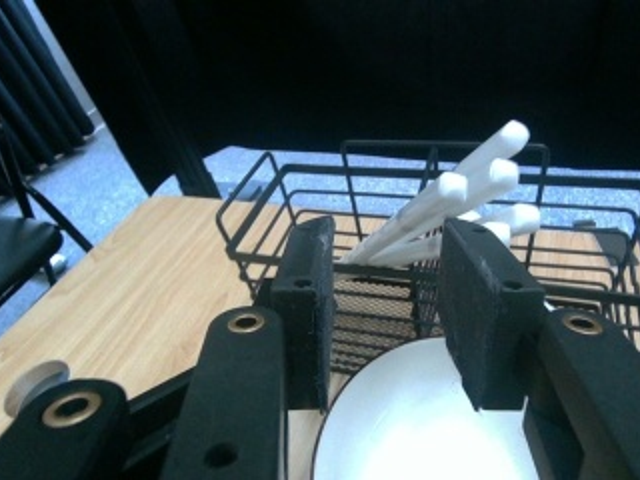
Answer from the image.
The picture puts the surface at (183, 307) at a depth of 15.5 inches.
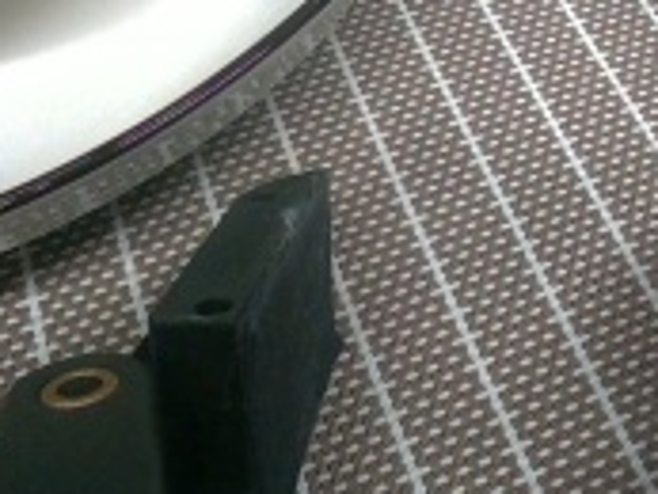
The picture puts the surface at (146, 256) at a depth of 4.6 inches.
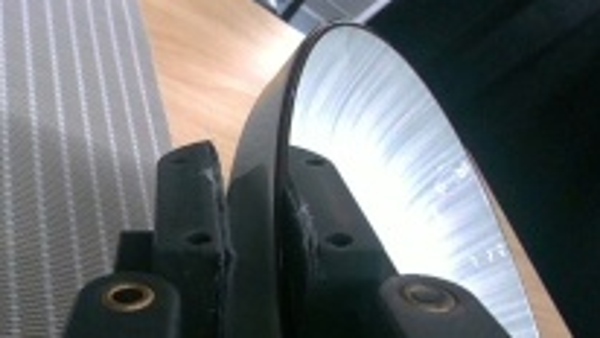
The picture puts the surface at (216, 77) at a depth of 14.6 inches.
